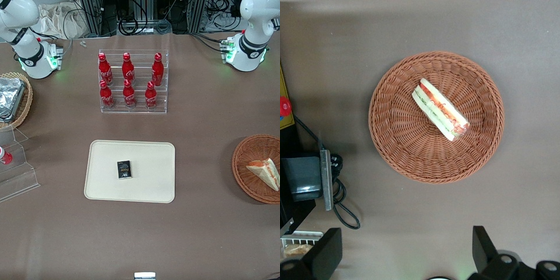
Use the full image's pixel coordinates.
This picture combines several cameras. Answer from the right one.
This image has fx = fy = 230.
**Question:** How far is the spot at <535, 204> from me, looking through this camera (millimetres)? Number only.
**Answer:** 600

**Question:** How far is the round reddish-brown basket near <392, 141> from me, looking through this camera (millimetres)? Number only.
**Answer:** 544

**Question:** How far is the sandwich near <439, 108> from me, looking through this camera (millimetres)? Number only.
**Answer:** 435

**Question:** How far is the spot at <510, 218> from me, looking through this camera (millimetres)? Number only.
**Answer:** 621

